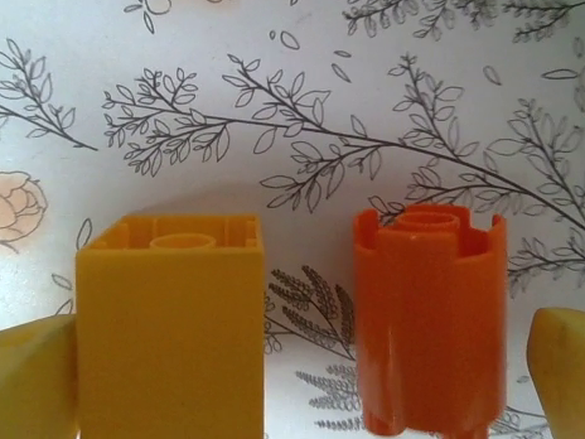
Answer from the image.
**Must the jaws be moved left so they line up with the yellow brick @ <170, 329>? Answer yes or no.**
Yes.

**Gripper needs to face the orange brick @ <428, 318>. What's the shift across and up/down? No need to be exact. Write numbers in words.**
Twenty-two millimetres right, four millimetres up.

